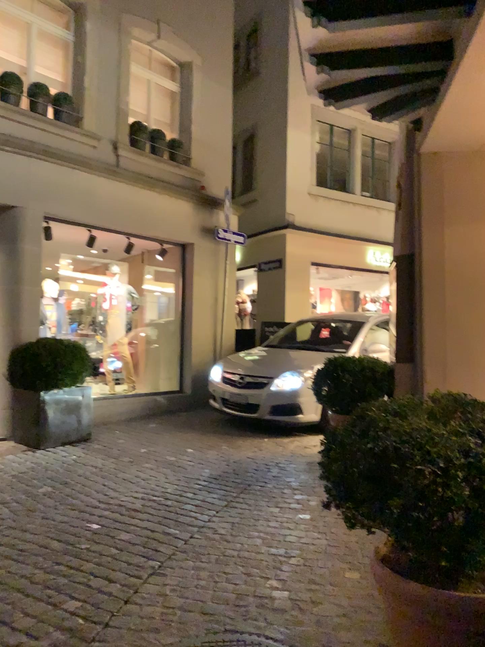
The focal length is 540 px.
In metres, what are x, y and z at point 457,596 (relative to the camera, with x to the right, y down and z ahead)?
(0.67, 0.87, 1.66)

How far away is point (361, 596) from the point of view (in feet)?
8.32

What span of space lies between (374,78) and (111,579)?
3.39 m

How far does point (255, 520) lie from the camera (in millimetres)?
3523

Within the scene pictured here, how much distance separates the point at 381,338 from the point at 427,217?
3.77ft

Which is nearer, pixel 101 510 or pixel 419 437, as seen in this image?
pixel 419 437

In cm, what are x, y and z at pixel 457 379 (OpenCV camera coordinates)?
(182, 53, 452)

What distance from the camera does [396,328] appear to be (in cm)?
471

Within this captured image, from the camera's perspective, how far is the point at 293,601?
8.22ft

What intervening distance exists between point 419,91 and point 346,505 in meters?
2.93

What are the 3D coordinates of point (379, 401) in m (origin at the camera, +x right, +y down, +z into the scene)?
(0.50, 0.31, 1.97)

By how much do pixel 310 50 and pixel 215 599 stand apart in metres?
3.16

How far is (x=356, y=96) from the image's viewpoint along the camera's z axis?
12.8 feet

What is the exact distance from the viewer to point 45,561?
2.90 meters

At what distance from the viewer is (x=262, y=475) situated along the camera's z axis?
4539 mm

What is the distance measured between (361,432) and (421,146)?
3.27 m

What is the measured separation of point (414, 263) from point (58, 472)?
3567 millimetres

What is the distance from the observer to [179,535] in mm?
3268

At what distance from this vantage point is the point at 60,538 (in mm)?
3205
